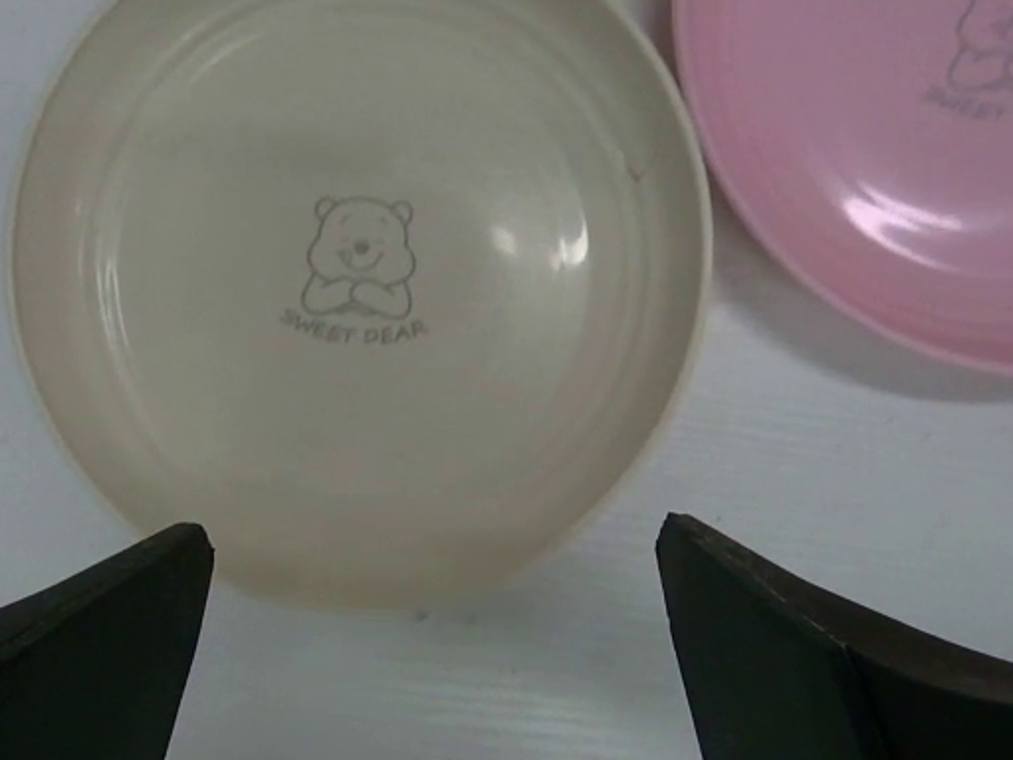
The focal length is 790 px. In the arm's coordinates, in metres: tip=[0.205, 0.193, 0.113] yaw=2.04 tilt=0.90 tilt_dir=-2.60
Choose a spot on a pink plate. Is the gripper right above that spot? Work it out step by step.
Pink plate: pixel (889, 102)
Spot straight below the gripper: (473, 503)
Gap right in the image ≈ 0.122 m
Gap up in the image ≈ 0.114 m
Image right, in the arm's axes = (cos(yaw), sin(yaw)) = (cos(2.04), sin(2.04)) = (-0.452, 0.892)
Image up, in the arm's axes = (-sin(yaw), cos(yaw)) = (-0.892, -0.452)
Move = gap right · image right + gap up · image up = 0.122 · (-0.452, 0.892) + 0.114 · (-0.892, -0.452) = (-0.157, 0.057) m
Goal = tip + move = (0.205, 0.193) + (-0.157, 0.057) = (0.048, 0.250) m
Distance to move = √((-0.157)² + 0.057²) = 0.167 m
Lined up (within 0.02 m)? 0.167 ≥ 0.02, so no
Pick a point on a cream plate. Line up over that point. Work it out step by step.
Cream plate: pixel (361, 229)
Spot straight below the gripper: (473, 503)
Gap right in the image ≈ -0.033 m
Gap up in the image ≈ 0.084 m
Image right, in the arm's axes = (cos(yaw), sin(yaw)) = (cos(2.04), sin(2.04)) = (-0.452, 0.892)
Image up, in the arm's axes = (-sin(yaw), cos(yaw)) = (-0.892, -0.452)
Move = gap right · image right + gap up · image up = -0.033 · (-0.452, 0.892) + 0.084 · (-0.892, -0.452) = (-0.060, -0.067) m
Goal = tip + move = (0.205, 0.193) + (-0.060, -0.067) = (0.145, 0.126) m
Distance to move = √((-0.060)² + (-0.067)²) = 0.090 m
Lined up already (within 0.02 m)? 0.090 ≥ 0.02, so no
